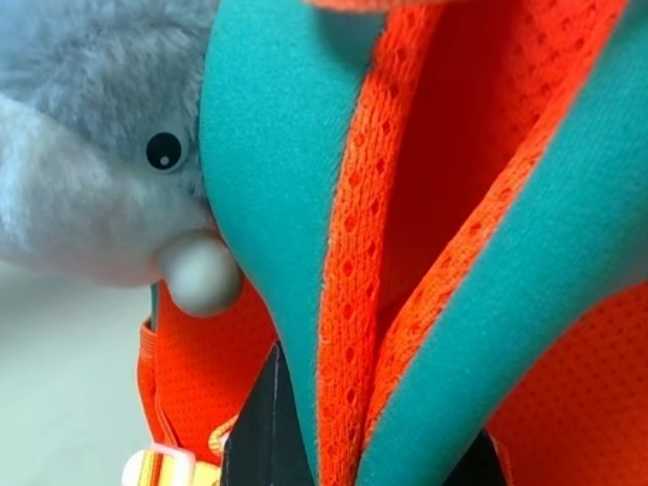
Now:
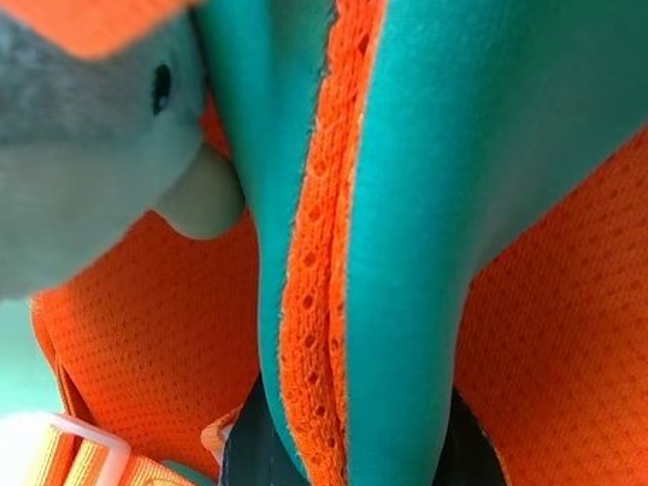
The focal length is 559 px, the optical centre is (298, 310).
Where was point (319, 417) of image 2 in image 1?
moved
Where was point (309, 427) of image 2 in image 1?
moved
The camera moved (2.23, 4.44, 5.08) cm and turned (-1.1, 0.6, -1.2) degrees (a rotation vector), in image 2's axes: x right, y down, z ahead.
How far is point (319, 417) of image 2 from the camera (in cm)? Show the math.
Same point in image 1: it moved, so can't triangulate
Estimated depth: about 7.0 cm
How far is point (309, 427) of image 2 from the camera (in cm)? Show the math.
Same point in image 1: it moved, so can't triangulate
Estimated depth: about 7.0 cm
